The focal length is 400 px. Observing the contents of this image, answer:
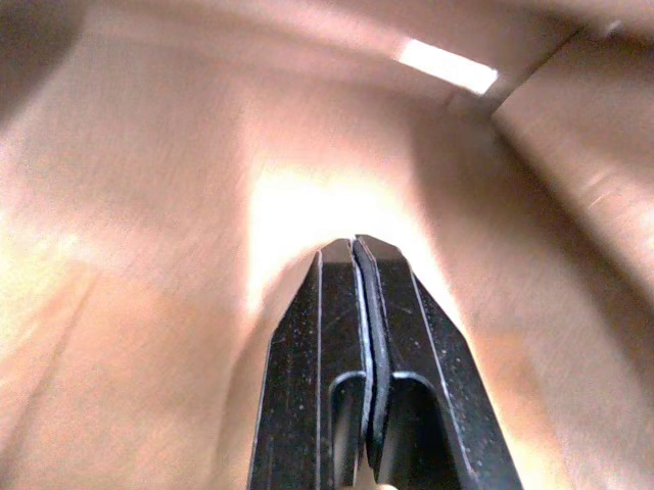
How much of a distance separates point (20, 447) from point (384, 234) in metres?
0.084

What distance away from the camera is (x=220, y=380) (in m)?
0.085

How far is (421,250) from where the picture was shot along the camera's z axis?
10.2cm

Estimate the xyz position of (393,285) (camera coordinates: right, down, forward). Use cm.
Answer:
(1.3, 0.7, 7.1)

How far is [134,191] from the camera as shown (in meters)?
0.100

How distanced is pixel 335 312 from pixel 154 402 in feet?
0.153

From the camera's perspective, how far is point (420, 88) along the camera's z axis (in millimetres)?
123

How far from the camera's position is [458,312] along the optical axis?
0.098 m

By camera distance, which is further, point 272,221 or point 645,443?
point 272,221

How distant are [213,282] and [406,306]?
1.78 inches

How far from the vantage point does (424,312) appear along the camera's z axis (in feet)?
0.228

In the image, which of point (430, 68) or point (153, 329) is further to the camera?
point (430, 68)

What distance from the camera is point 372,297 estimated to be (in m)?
0.070

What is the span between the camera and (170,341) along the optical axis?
0.081 meters

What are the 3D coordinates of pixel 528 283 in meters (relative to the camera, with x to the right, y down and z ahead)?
(0.057, 0.011, 0.109)

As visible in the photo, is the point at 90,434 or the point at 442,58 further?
the point at 442,58

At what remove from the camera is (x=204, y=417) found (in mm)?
84

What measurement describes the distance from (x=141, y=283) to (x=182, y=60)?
0.071 m

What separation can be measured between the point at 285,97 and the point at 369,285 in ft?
0.264

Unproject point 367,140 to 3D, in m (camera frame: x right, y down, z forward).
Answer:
(0.014, -0.030, 0.118)

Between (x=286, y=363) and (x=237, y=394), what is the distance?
0.098 ft
